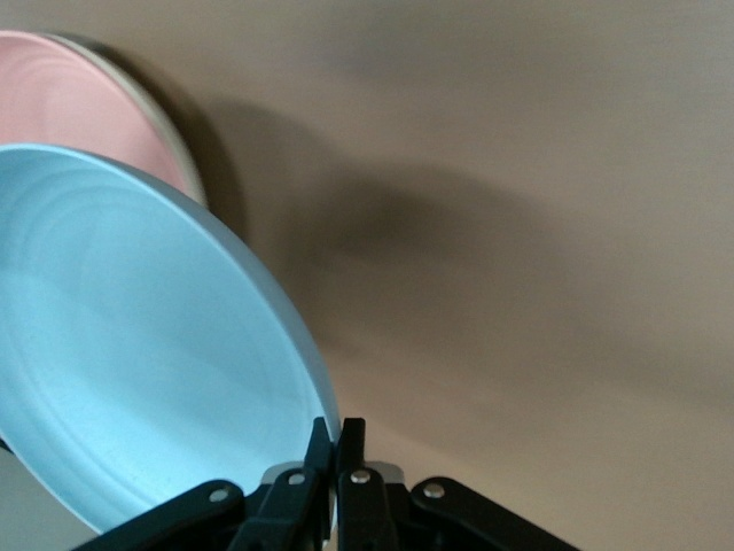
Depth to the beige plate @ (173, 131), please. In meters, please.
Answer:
The camera is 0.277m from the beige plate @ (173, 131).
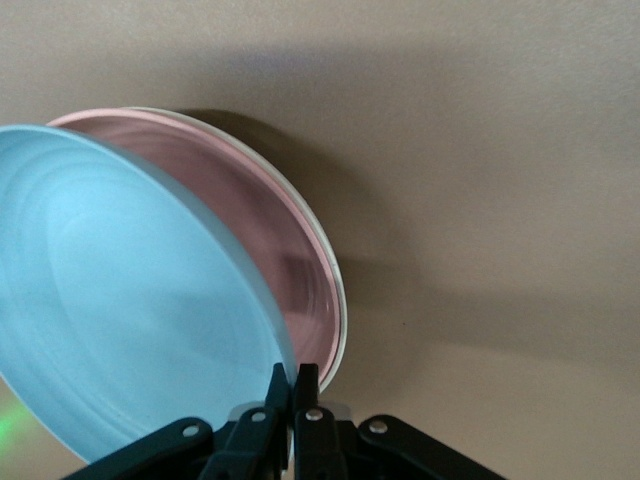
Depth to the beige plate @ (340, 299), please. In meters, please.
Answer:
The camera is 0.166m from the beige plate @ (340, 299).
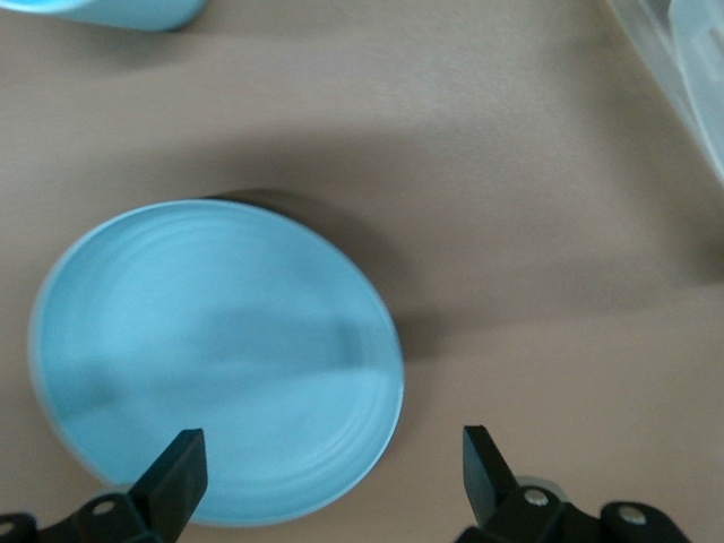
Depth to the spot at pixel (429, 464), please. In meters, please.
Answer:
The camera is 0.280m from the spot at pixel (429, 464).
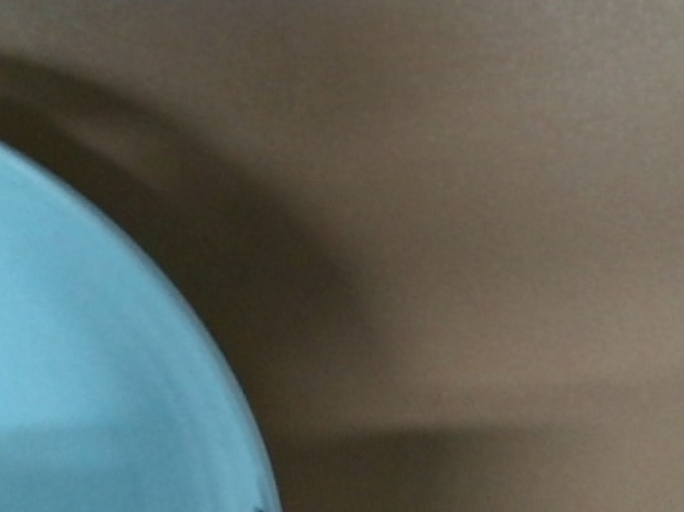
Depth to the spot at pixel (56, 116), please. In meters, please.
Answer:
The camera is 0.142m from the spot at pixel (56, 116).
